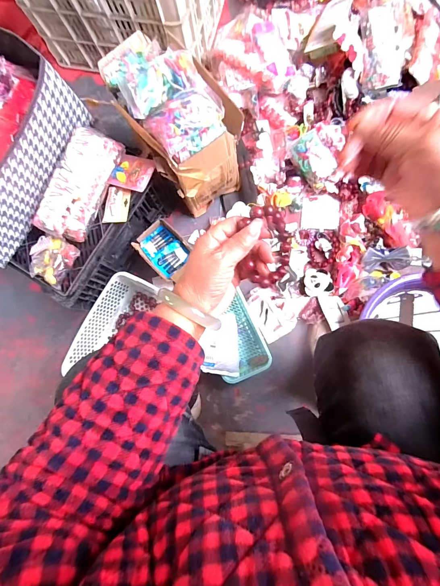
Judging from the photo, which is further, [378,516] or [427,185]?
[427,185]

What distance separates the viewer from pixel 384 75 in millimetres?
772

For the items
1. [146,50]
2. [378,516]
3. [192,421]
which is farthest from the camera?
[146,50]

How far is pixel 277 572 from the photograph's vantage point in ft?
0.514

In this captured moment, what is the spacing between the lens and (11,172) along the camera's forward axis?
54.2 cm

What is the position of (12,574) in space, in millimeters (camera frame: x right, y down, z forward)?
(-126, 171, 182)

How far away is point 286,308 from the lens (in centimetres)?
77.0

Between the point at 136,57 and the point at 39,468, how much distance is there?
29.46 inches

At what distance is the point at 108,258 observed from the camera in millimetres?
706

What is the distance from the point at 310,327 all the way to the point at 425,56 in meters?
0.746

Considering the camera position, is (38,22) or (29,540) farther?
(38,22)

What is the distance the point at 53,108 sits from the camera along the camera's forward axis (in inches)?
22.56

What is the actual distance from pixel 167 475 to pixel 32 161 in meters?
0.599

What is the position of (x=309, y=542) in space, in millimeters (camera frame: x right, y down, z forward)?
(49, 138, 165)

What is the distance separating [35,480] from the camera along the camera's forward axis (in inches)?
9.22

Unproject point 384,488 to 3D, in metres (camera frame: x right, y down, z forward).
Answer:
(0.115, 0.137, 0.210)

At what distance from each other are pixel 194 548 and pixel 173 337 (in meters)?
0.152

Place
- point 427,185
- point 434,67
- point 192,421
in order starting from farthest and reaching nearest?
point 434,67, point 192,421, point 427,185

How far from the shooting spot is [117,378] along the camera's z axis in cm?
26.8

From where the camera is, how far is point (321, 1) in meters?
0.872

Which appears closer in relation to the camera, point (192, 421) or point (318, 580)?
point (318, 580)

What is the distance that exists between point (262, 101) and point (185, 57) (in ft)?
1.275

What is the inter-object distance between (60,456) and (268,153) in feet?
2.641
